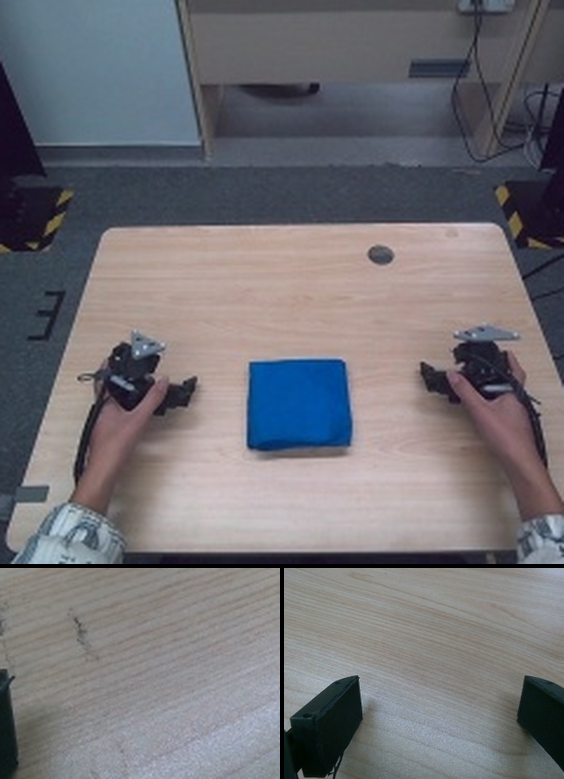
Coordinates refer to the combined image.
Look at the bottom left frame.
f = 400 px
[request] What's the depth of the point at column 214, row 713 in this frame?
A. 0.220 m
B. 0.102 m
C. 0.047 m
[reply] B. 0.102 m
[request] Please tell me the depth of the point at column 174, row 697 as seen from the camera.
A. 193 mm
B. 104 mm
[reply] B. 104 mm
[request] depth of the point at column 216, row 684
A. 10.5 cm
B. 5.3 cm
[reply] A. 10.5 cm
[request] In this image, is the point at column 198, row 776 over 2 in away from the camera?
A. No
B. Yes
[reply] B. Yes
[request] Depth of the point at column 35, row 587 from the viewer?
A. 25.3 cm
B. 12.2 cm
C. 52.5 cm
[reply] B. 12.2 cm
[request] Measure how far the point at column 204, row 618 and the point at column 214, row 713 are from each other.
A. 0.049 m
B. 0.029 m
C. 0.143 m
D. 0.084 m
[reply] B. 0.029 m
